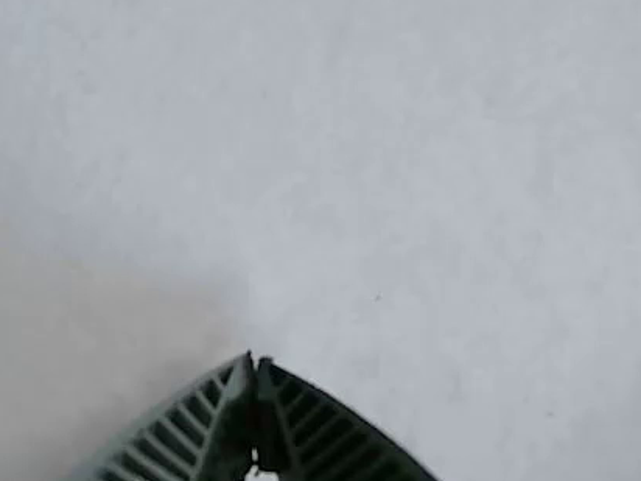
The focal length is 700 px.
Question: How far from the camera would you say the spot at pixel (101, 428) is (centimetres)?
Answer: 14.0 centimetres.

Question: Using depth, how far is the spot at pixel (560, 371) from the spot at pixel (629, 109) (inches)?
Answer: 2.5 inches.

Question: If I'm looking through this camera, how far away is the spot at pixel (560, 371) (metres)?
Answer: 0.154 metres.

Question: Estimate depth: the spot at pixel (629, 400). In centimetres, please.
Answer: 15.4 centimetres.

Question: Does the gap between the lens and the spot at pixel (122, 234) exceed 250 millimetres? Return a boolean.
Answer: False

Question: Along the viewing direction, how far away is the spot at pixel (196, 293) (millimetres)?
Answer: 148 millimetres.

